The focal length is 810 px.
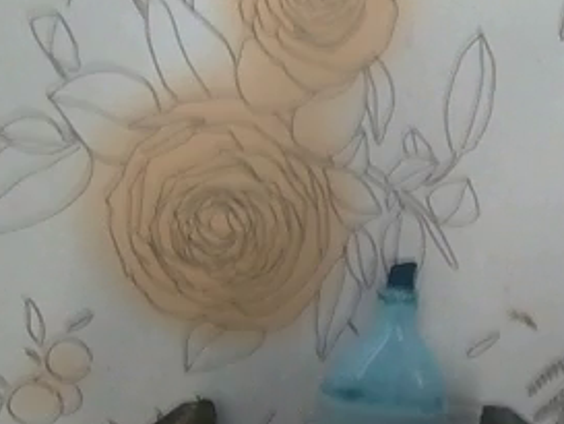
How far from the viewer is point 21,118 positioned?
0.470ft

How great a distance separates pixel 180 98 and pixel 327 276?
0.131 ft

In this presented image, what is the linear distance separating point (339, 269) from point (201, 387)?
0.034 m

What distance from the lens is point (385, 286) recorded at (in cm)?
14.6

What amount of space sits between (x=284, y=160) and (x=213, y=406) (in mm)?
46

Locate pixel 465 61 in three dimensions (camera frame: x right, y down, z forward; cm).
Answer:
(3.2, -2.6, 14.4)

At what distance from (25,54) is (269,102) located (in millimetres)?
41

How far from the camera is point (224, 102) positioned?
0.472 ft

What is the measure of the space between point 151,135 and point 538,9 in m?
0.070

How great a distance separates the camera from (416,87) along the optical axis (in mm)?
144

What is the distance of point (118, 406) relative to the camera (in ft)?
0.489

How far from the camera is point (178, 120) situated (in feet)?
0.471

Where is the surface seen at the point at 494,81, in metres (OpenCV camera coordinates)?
(0.038, -0.023, 0.144)

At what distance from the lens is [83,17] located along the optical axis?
142mm

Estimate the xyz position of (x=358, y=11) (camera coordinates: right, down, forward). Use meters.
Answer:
(0.013, -0.034, 0.143)

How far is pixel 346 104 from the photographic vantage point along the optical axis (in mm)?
144

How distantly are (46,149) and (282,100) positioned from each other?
4.1cm

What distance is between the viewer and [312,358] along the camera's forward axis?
14.9 cm
